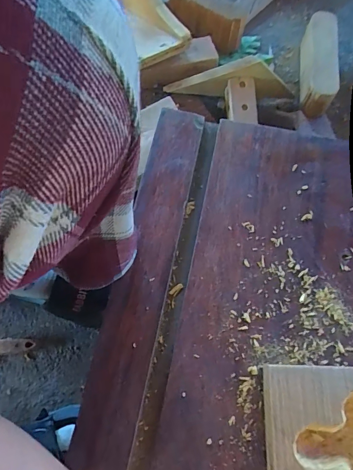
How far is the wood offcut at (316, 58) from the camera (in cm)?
63.3
